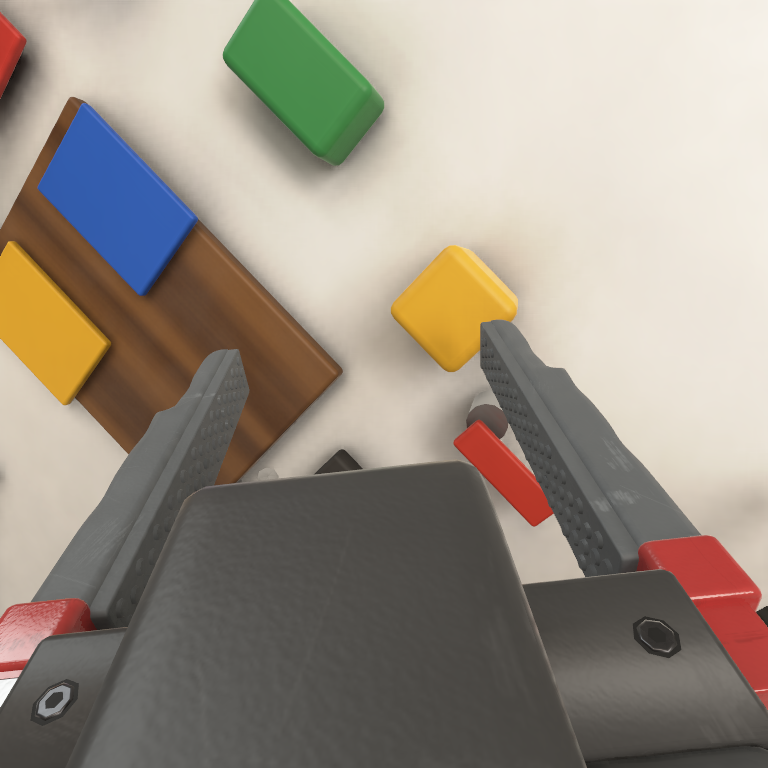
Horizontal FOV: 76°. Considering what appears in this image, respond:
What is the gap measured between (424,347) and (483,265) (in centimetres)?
5.1

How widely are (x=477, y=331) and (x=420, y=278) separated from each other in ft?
0.104

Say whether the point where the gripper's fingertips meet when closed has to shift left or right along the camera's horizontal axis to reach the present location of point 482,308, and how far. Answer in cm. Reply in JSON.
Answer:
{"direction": "right", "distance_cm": 4.7}

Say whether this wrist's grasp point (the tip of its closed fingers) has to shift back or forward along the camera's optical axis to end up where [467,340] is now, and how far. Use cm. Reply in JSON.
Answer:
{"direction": "forward", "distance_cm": 3.0}

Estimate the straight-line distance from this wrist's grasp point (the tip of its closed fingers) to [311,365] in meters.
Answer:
0.109

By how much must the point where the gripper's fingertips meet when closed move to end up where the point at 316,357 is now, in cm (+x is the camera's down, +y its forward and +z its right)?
(-0.5, 10.2, -3.0)

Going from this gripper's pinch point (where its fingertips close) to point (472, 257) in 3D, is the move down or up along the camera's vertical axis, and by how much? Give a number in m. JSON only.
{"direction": "up", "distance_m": 0.044}

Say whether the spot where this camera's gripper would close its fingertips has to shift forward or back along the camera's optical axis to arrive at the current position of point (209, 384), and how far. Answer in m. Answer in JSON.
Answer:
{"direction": "back", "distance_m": 0.026}

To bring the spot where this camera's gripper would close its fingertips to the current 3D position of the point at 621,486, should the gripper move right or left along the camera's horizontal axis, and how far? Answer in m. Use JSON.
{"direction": "right", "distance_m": 0.051}

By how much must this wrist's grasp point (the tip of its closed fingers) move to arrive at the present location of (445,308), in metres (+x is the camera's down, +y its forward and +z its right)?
(-0.021, 0.030, 0.032)

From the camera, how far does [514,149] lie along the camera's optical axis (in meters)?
0.232

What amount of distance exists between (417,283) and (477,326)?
30 mm

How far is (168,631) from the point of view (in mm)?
36

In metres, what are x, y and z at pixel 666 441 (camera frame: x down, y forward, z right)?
(0.029, 0.243, 0.141)

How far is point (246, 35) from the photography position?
224mm

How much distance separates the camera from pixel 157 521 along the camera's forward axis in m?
0.096

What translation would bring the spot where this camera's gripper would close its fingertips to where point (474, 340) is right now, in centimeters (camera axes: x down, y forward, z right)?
(-0.8, 3.0, 4.4)

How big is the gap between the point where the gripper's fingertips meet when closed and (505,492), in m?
0.112

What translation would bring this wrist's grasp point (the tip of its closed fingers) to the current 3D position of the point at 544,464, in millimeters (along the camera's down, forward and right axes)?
(27, -60, 43)

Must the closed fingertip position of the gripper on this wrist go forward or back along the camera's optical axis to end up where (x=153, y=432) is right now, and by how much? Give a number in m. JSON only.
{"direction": "back", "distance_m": 0.047}
